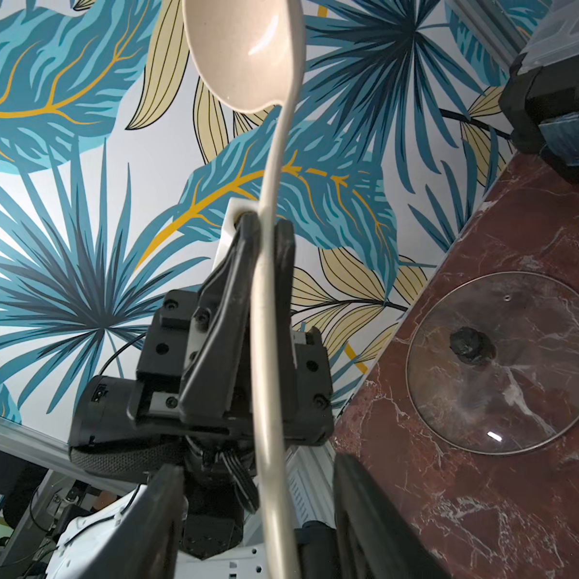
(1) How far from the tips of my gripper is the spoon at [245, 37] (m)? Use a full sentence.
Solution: From the end effector fingertips to the spoon at [245, 37] it is 0.197 metres.
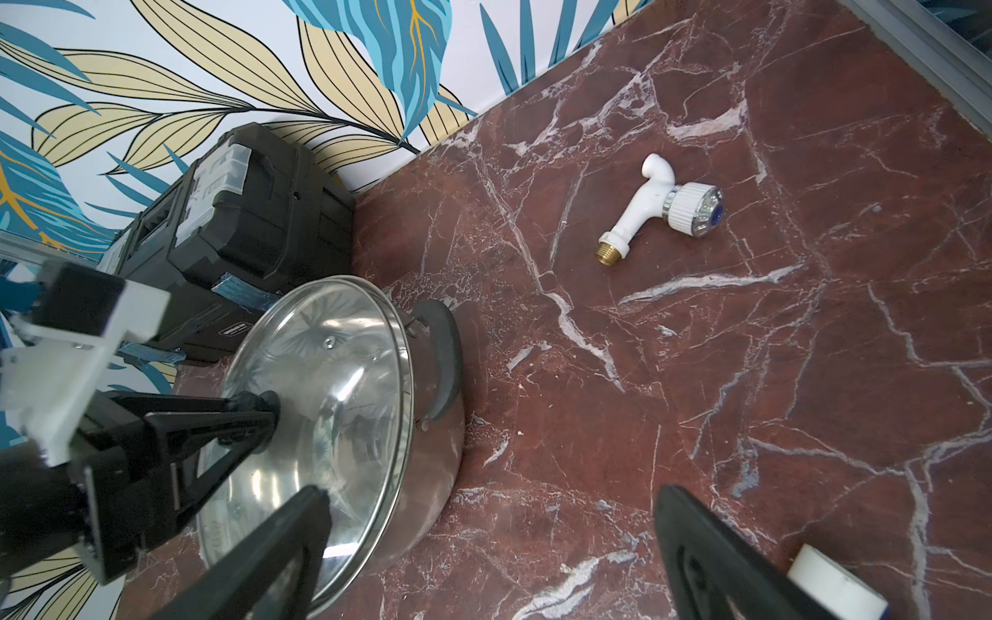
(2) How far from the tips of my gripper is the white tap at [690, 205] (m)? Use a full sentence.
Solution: From the end effector fingertips to the white tap at [690, 205] it is 0.274 metres.
